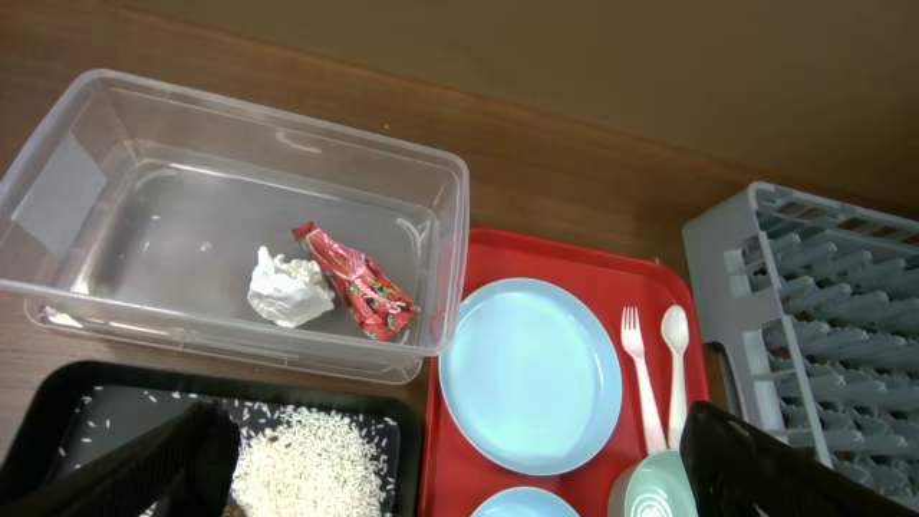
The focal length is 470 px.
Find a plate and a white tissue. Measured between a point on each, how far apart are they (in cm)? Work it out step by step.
Plate: at (532, 374), depth: about 45.7 cm
White tissue: at (289, 296), depth: about 37.4 cm
Gap in the image plane: about 22.3 cm
Depth gap = 45.7 - 37.4 = 8.3 cm
Distance = sqrt(gap in the image plane^2 + depth gap^2) = sqrt(22.3^2 + 8.3^2) = 23.8 cm
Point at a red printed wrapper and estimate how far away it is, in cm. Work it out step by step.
Location: (384, 309)
Edge pixels: (303, 225), (400, 329)
Apparent span = sqrt((400 - 303)^2 + (329 - 225)^2) = 142 px
Actual span: about 13.3 cm
Depth = focal length * actual span / apparent span = 470 * 13.3 / 142 = 44.0 cm
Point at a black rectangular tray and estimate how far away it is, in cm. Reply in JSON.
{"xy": [94, 392], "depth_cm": 35.4}
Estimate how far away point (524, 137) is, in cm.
60.0
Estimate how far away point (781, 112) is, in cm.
59.9
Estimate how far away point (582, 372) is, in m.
0.471
